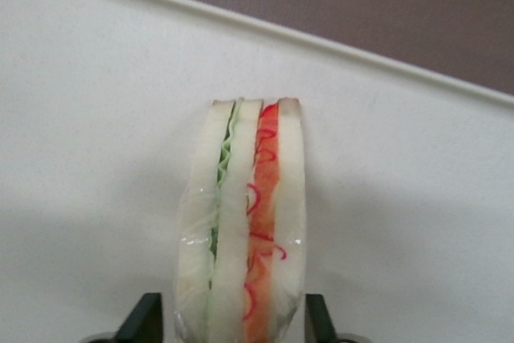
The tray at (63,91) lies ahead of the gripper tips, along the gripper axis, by 0.06 meters.
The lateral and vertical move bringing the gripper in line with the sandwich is 0.00 meters to the right and 0.03 meters up.
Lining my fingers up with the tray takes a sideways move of 0.09 meters to the left.
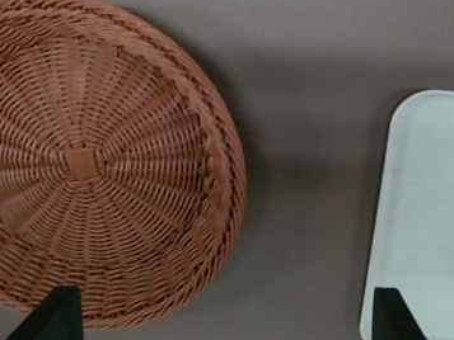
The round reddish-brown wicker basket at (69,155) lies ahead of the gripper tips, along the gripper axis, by 0.28 meters.
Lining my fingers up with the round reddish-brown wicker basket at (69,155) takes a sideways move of 0.16 meters to the left.
